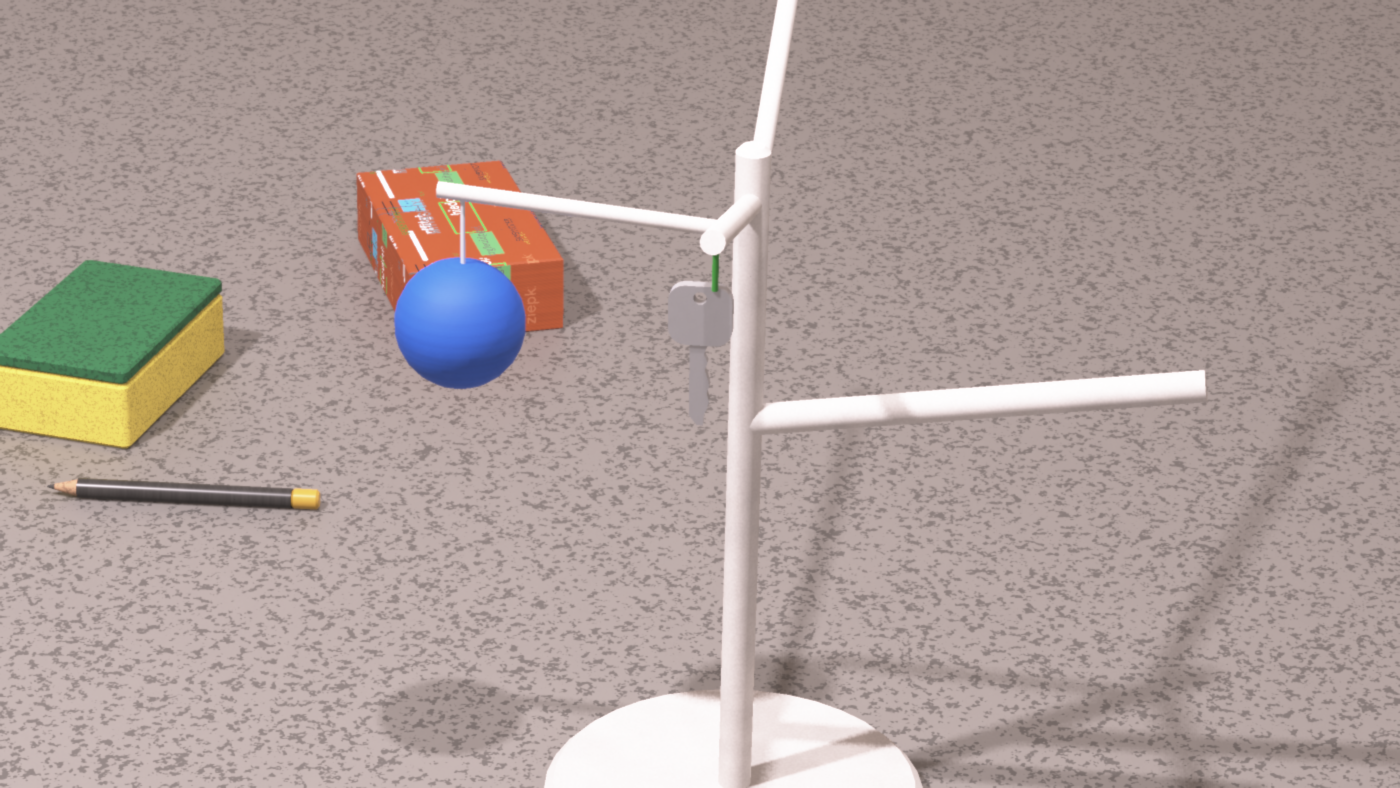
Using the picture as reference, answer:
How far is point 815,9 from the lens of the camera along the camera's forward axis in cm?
196.9

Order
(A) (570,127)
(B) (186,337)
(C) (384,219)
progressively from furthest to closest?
(A) (570,127) > (C) (384,219) > (B) (186,337)

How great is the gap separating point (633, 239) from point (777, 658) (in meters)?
0.396

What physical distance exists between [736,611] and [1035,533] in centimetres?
26.4

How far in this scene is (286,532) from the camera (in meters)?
1.402

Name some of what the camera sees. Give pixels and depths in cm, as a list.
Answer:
- key (700, 333): 105.1 cm
- box (431, 234): 158.6 cm

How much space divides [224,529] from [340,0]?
624 millimetres

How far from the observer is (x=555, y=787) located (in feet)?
3.973

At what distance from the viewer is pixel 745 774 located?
1.211 metres

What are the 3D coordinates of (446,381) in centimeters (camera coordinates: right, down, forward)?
(-8.2, -0.4, 114.8)

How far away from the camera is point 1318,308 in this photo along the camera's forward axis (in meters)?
1.619

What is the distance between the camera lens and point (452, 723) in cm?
127.4

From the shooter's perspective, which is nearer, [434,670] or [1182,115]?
[434,670]

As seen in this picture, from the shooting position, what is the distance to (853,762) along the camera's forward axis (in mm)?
1230

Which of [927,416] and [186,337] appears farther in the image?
[186,337]

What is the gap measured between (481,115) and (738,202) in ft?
2.402

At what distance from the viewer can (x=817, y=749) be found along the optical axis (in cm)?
123.7

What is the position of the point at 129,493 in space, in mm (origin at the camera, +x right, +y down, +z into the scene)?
(-228, 40, 1419)
